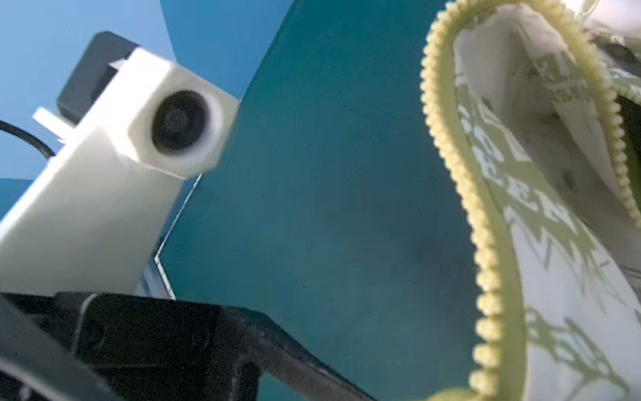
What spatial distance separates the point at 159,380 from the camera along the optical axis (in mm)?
168

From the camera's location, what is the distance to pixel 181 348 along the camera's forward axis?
0.568 feet

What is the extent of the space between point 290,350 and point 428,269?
17.7 centimetres

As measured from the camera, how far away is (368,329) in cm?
34.6

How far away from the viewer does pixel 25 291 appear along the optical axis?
16.6 cm

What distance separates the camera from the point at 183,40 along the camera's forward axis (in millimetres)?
618

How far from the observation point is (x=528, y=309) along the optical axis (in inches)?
3.22

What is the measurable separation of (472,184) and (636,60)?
156 mm

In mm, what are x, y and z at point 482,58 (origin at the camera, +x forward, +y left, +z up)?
(113, -38, 31)

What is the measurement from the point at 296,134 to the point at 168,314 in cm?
34.2

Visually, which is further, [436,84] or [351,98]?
[351,98]

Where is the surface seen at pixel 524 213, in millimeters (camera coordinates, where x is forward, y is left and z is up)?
(94, -40, -2)

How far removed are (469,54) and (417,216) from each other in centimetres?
23.7

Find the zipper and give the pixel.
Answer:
(486,295)

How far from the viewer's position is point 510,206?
0.093 m

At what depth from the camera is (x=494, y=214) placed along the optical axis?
0.293ft

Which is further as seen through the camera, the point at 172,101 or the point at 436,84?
the point at 172,101

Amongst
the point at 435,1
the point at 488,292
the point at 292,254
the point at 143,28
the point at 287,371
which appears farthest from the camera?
the point at 143,28
